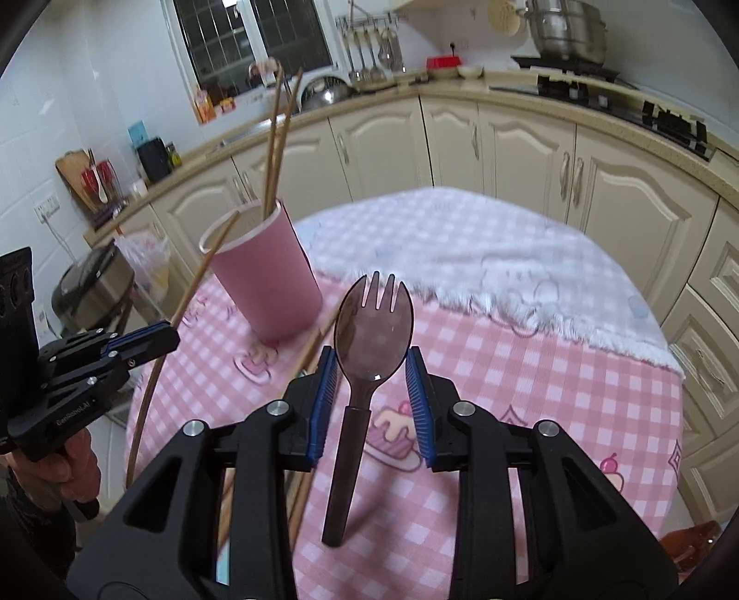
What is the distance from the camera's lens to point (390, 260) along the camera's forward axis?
0.302m

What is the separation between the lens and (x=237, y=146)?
954mm

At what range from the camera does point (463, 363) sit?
0.201 m

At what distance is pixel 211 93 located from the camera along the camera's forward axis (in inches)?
47.42

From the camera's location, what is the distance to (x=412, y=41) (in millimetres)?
1322

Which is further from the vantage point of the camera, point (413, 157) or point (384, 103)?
point (413, 157)

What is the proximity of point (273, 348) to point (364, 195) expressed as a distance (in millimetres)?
1150

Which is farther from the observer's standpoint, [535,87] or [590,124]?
[535,87]

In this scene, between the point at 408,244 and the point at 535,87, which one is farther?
the point at 535,87

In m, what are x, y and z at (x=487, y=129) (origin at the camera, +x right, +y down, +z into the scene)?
(0.391, -0.525, 0.811)

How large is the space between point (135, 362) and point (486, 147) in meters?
1.063

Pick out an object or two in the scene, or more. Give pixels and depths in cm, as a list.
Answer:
- cup [266,273]: 21.6 cm
- translucent brown spork [373,323]: 12.6 cm

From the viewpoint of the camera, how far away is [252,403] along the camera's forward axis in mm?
212

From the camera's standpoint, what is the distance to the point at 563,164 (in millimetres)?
586

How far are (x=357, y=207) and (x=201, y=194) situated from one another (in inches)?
37.32

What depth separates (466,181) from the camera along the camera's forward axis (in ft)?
3.579

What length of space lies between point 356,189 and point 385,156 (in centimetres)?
20.6

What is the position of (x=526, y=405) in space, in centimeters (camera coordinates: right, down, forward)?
(10.6, 8.3, 16.3)
